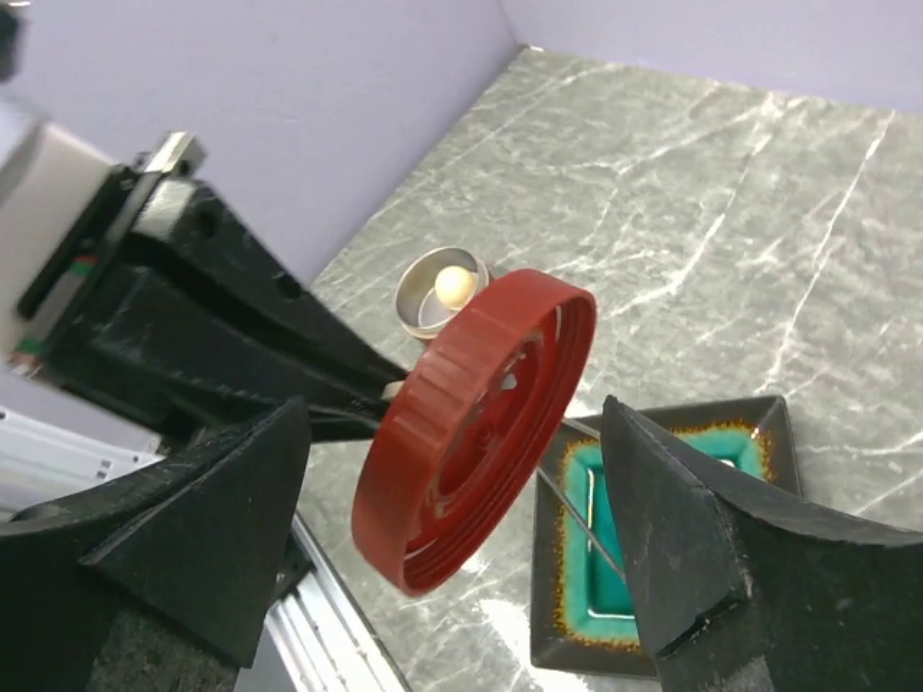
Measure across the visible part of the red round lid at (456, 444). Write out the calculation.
True size ≈ 10.5 cm
Edges: (376, 569), (563, 281)
Size in pixels = sqrt((563 - 376)^2 + (569 - 281)^2) = 343 px
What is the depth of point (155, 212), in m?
0.149
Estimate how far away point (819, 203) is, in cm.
53.3
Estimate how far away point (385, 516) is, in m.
0.157
